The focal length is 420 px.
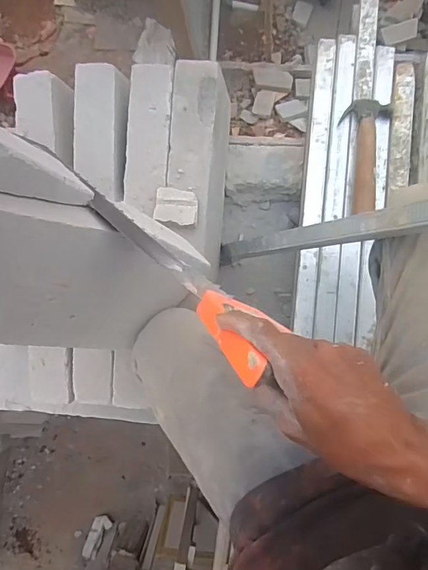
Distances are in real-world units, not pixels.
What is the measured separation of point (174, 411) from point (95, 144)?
1.580 ft

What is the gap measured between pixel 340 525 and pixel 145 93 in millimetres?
694

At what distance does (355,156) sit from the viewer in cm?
80.8

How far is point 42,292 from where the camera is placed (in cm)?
46.6

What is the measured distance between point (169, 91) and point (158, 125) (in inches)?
2.36

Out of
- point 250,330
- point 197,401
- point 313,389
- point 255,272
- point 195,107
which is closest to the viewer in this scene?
point 313,389

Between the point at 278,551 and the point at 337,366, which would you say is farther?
the point at 278,551

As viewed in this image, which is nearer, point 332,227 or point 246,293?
point 332,227

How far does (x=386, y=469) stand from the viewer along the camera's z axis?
0.26m

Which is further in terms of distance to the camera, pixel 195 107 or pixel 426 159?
pixel 426 159

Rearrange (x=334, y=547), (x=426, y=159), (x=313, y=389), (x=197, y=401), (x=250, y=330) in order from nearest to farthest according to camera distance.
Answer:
(x=313, y=389) → (x=250, y=330) → (x=334, y=547) → (x=197, y=401) → (x=426, y=159)

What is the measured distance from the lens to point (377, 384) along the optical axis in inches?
11.38

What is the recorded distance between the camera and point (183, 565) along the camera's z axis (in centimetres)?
225.0

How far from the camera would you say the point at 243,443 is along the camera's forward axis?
0.50m

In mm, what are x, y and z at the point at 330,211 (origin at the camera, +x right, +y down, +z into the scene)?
(224, -141, 809)

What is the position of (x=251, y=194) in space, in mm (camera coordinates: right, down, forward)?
(84, -200, 931)

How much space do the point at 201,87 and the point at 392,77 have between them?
15.21 inches

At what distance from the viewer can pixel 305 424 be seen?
0.28 meters

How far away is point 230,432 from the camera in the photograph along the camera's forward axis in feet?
1.67

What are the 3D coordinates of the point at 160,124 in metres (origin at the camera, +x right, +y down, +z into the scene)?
(-0.092, -0.278, 0.728)

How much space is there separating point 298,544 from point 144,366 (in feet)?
1.04

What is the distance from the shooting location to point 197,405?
1.783ft

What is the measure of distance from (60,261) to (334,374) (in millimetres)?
307
